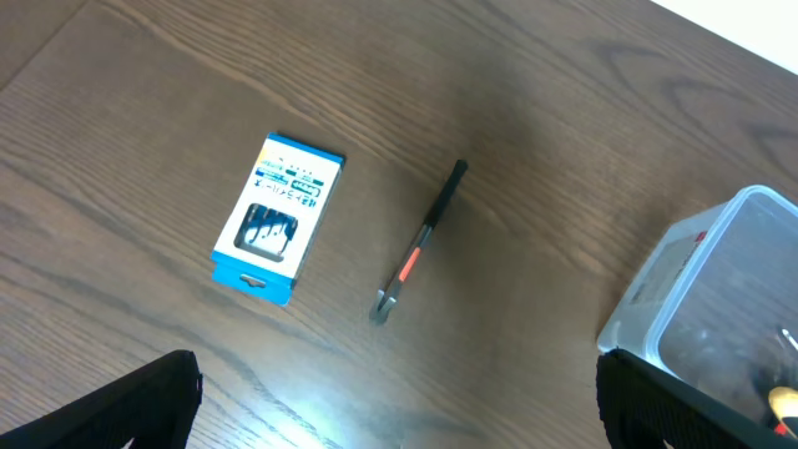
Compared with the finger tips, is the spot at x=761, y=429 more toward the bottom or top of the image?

bottom

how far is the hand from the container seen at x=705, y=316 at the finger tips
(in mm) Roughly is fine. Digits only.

442

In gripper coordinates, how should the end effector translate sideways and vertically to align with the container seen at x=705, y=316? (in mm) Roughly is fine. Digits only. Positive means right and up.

(308, -190)

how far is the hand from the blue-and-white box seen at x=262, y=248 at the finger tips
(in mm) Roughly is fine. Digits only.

304

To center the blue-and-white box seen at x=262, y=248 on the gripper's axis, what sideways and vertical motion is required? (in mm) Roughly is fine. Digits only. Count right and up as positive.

(-127, -111)

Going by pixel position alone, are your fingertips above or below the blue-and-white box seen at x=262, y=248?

below

